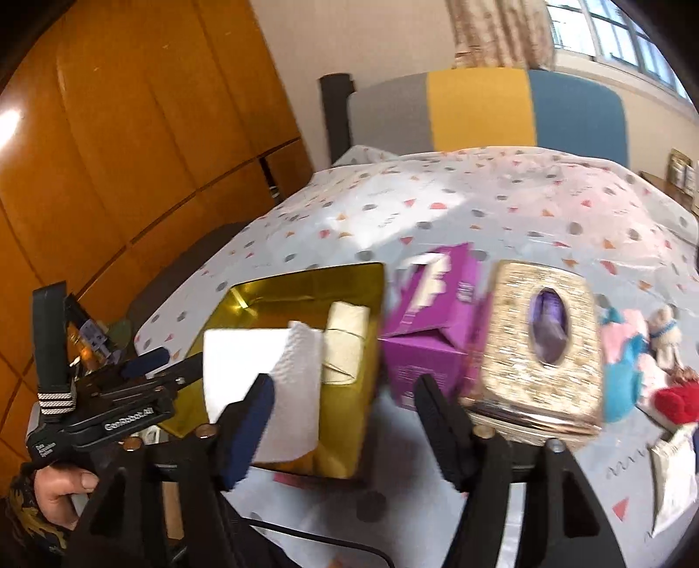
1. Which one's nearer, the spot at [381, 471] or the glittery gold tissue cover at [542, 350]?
Looking at the spot at [381, 471] and the glittery gold tissue cover at [542, 350], what sits nearer the lens is the glittery gold tissue cover at [542, 350].
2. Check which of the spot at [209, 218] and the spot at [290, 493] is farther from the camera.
Depth comparison of the spot at [209, 218] and the spot at [290, 493]: the farther is the spot at [209, 218].
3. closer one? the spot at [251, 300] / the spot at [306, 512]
Comparing the spot at [251, 300] with the spot at [306, 512], the nearer to the camera is the spot at [306, 512].
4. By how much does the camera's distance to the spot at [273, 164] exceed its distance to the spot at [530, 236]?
The offset in depth of the spot at [273, 164] relative to the spot at [530, 236] is 872 millimetres.
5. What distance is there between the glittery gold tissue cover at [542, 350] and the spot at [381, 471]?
The actual distance between the glittery gold tissue cover at [542, 350] and the spot at [381, 471] is close to 176 millimetres.
